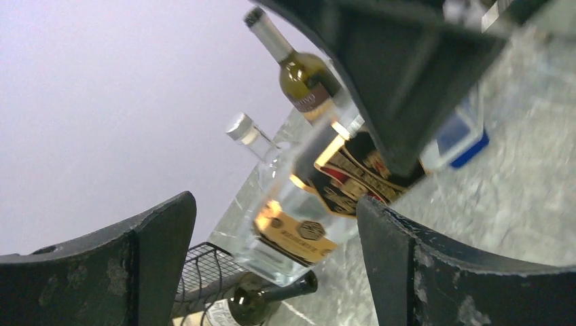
**What distance separates the bottle located at (x=306, y=217) from the spot at pixel (x=85, y=29)? In centimetres, please. Digits only.**
57.4

**Could you estimate how far the spot at pixel (x=33, y=30) is from the camera? In centimetres, please. Digits only.**
48.8

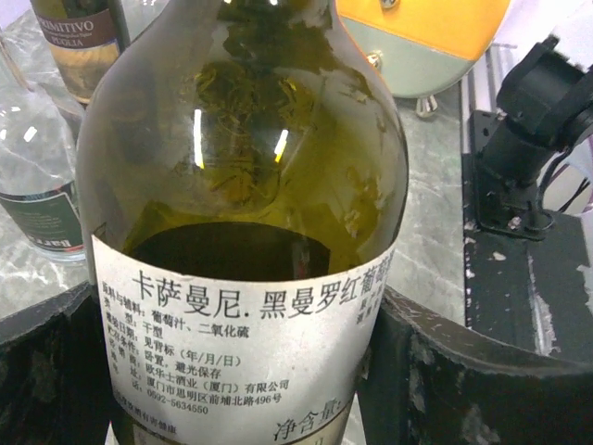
**What distance separates the spot at pixel (x=566, y=300) from the dark labelled bottle located at (x=79, y=37)? In centimetres, please. Digits only.**
50.6

**Could you estimate how far the spot at pixel (x=126, y=349) is from the camera? In centimetres, please. Digits only.**
8.2

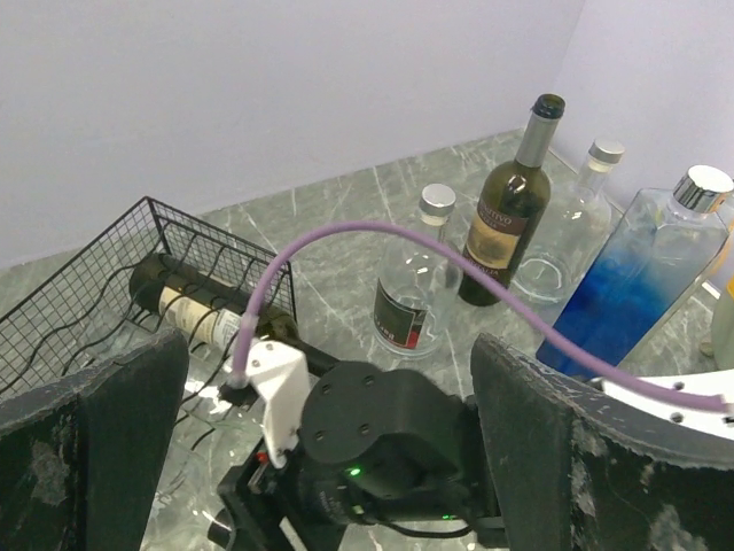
**What distance separates the dark labelled wine bottle located at (x=190, y=310) from the spot at pixel (x=25, y=164)? In centimetres, please. Digits only.**
28.5

**Could you estimate how far the dark labelled wine bottle located at (x=190, y=310) is from the camera? In centimetres, please. Digits only.**
55.6

